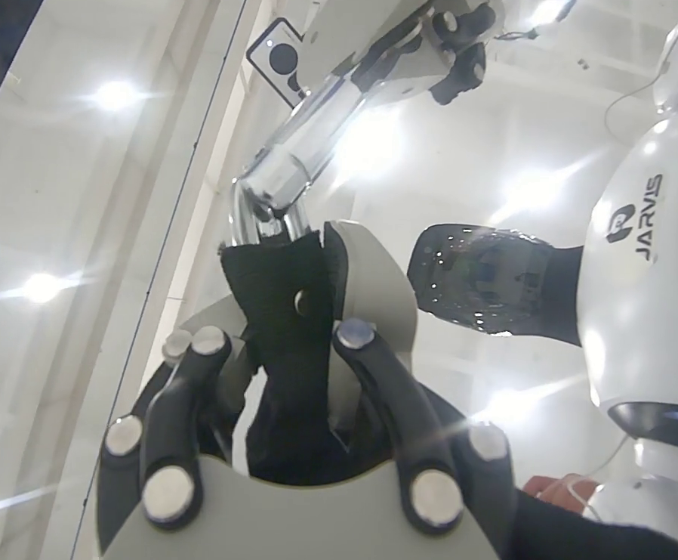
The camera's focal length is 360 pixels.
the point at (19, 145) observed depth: 3.0 metres
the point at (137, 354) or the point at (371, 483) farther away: the point at (137, 354)
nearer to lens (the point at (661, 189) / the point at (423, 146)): the point at (661, 189)
